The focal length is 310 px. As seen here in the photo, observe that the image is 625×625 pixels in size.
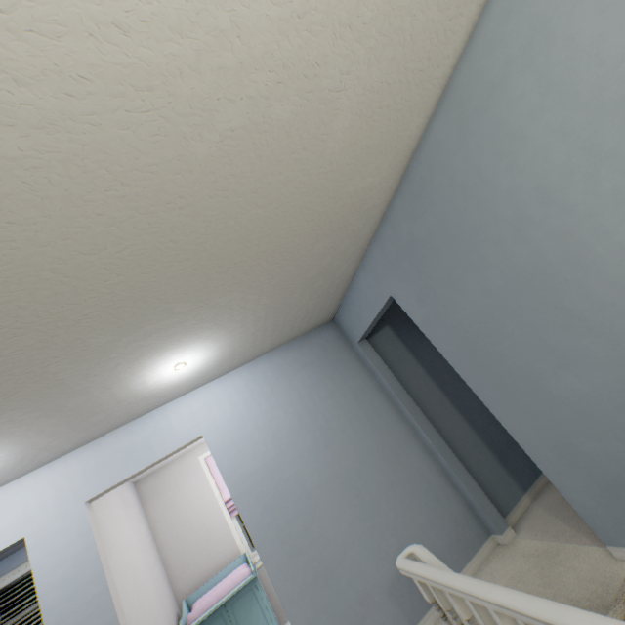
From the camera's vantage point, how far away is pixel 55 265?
3.84 ft

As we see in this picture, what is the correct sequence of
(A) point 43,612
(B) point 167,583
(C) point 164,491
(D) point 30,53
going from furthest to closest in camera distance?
(C) point 164,491
(B) point 167,583
(A) point 43,612
(D) point 30,53

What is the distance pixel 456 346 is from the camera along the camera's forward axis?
87.4 inches

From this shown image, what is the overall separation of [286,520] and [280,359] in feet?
4.53

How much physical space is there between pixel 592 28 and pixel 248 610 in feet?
16.9

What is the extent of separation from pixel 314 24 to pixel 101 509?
3852 mm

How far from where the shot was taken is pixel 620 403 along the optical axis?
59.6 inches

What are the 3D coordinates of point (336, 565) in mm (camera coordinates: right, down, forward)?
(184, 1947, 2400)

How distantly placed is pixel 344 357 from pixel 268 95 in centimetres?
262

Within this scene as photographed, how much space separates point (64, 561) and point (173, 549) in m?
2.26

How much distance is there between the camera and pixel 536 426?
6.37ft

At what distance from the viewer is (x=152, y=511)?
13.6 ft

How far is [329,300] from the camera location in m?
3.03

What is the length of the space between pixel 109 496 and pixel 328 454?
2.35 metres

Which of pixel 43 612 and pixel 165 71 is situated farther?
pixel 43 612

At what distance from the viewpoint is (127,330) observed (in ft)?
5.57

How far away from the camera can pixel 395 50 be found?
127cm

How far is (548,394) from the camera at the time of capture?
5.89 feet

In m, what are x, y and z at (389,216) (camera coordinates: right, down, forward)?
(0.56, -0.70, 2.27)

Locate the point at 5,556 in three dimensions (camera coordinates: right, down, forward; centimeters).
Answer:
(-353, 280, 360)

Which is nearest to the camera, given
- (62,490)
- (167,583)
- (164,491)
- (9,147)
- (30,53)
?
(30,53)

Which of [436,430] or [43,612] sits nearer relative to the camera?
[43,612]
